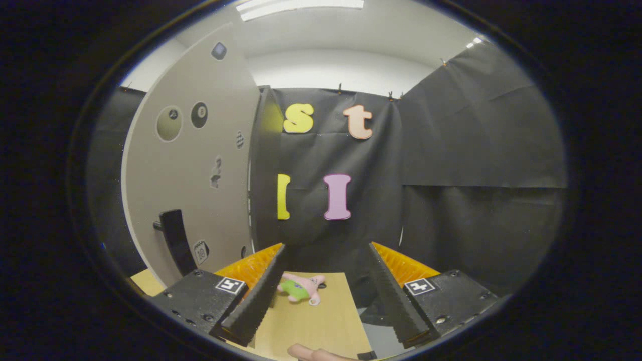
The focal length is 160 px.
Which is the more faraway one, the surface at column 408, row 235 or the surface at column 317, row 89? The surface at column 317, row 89
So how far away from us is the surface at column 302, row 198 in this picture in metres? 0.93 m
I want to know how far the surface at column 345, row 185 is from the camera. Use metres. 0.93 m
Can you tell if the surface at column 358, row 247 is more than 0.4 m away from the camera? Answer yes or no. Yes
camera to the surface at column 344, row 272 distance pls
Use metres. 0.91 m
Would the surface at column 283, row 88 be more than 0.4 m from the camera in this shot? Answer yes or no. Yes
